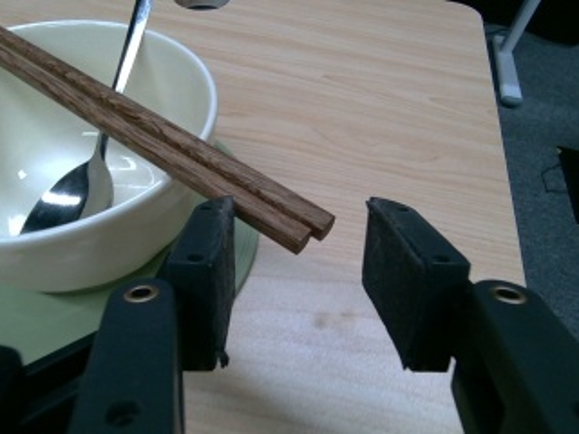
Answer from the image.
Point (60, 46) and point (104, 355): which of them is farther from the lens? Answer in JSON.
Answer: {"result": "point (60, 46)"}
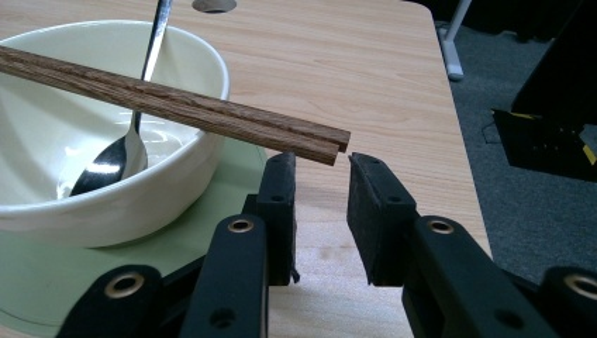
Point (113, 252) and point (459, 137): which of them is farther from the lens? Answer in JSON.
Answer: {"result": "point (459, 137)"}
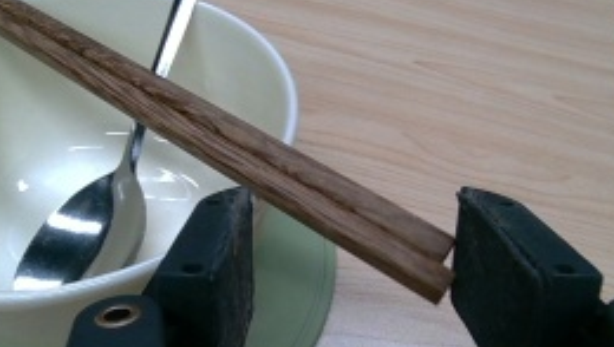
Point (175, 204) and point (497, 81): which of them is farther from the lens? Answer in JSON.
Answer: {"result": "point (497, 81)"}
